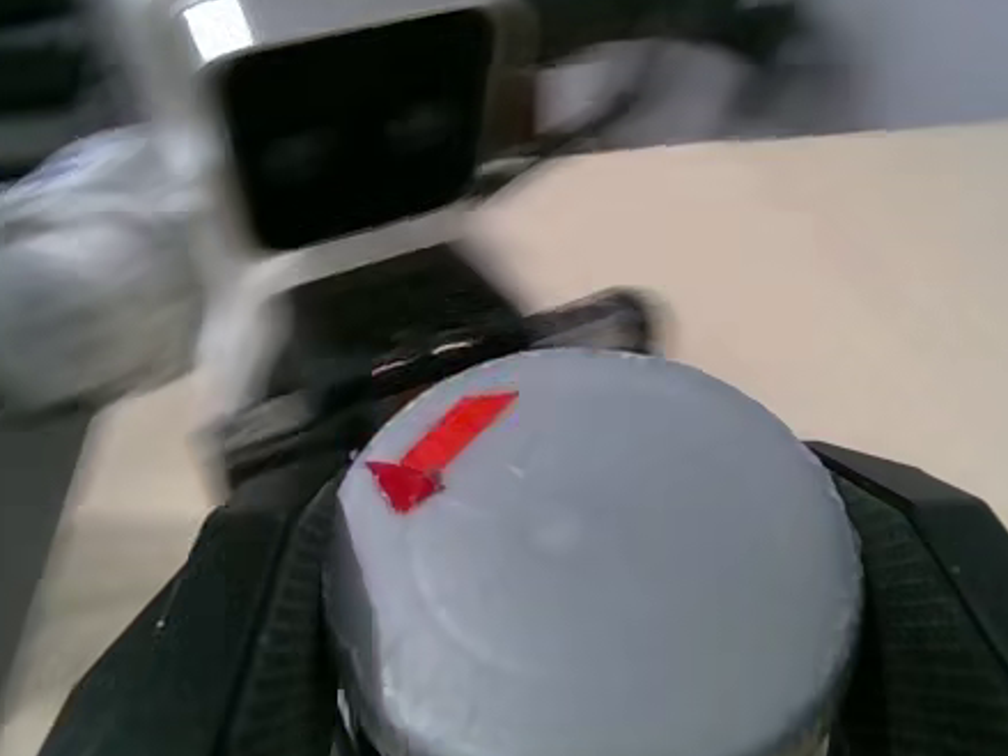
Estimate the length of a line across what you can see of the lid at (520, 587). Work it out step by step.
Actual size: about 4.3 cm
Edges: (334, 559), (852, 639)
Size in the image = sqrt((852 - 334)^2 + (639 - 559)^2) = 524 px
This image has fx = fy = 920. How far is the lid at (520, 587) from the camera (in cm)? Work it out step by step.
Distance from the camera = focal length * actual size / size in the image = 920 * 4.3 / 524 = 7.5 cm
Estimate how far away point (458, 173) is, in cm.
13.9
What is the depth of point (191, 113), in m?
0.111
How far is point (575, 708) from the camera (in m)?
0.068
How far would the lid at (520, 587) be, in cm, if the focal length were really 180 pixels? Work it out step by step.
Distance from the camera = focal length * actual size / size in the image = 180 * 4.3 / 524 = 1.5 cm
